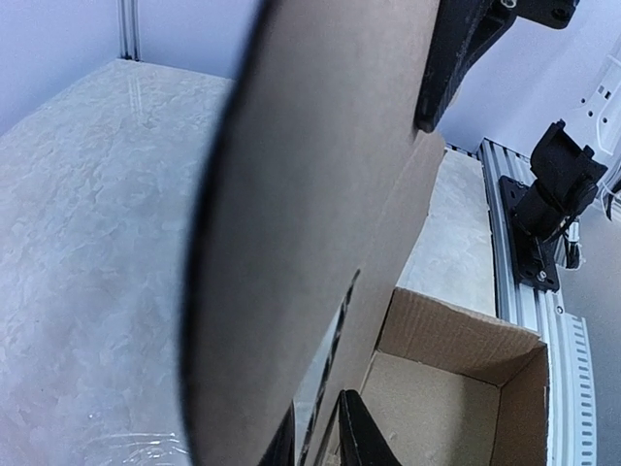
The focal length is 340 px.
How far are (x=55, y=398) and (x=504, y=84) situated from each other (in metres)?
0.693

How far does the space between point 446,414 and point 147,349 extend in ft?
0.756

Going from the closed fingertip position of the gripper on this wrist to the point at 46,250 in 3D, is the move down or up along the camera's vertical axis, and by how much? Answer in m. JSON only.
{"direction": "up", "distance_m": 0.034}

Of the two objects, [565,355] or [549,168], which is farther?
[549,168]

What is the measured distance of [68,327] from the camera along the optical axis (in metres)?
0.226

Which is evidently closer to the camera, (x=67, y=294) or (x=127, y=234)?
(x=67, y=294)

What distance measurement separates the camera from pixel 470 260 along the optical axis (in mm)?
354

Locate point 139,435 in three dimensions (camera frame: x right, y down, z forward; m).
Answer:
(-0.120, 0.141, 0.190)

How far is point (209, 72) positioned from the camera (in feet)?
1.981

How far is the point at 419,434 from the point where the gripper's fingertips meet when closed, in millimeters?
162

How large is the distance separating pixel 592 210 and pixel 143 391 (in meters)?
0.720

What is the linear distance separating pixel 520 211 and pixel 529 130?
23.4 centimetres

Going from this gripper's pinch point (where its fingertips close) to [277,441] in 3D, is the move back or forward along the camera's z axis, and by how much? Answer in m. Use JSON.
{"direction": "back", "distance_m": 0.027}

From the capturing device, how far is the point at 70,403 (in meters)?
0.189

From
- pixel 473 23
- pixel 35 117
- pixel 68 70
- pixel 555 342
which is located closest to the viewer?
pixel 473 23

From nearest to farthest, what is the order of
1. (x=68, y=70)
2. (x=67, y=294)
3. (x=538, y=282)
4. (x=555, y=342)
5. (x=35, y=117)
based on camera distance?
(x=67, y=294) → (x=555, y=342) → (x=538, y=282) → (x=35, y=117) → (x=68, y=70)

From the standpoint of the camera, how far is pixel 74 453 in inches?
6.55

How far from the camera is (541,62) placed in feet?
1.372

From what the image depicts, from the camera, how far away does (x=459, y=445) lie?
7.87 inches

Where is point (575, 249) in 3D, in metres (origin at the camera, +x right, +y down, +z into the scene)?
(0.386, 0.024, 0.398)

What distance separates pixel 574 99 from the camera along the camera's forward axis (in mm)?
436

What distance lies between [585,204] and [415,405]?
0.976 feet

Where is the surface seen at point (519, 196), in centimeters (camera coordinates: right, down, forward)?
(30.5, -5.4, 43.8)

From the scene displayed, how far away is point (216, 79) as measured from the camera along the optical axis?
520 millimetres

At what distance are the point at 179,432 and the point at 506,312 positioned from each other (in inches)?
12.72

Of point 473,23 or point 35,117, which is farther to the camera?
point 35,117

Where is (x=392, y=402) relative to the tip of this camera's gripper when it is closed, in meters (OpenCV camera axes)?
(0.056, 0.069, 0.125)
